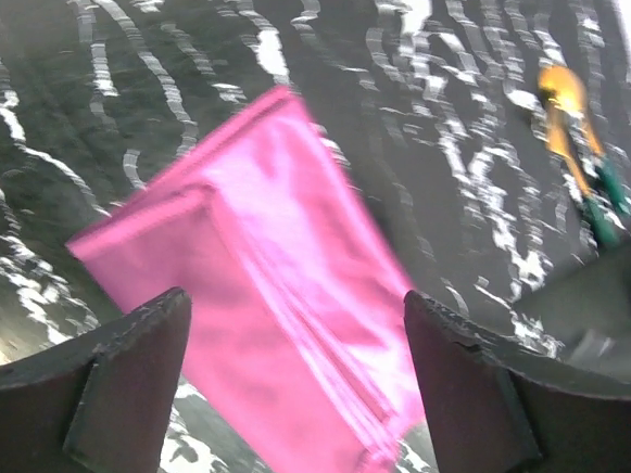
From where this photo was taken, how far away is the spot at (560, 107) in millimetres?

400mm

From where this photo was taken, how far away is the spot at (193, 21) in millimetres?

244mm

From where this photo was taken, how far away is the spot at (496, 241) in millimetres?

371mm

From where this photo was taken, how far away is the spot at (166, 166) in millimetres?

240mm

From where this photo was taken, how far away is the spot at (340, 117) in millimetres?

292mm

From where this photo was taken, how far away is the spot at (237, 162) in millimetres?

257mm

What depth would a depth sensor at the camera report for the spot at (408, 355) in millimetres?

318mm

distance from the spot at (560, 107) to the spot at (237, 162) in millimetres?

321mm

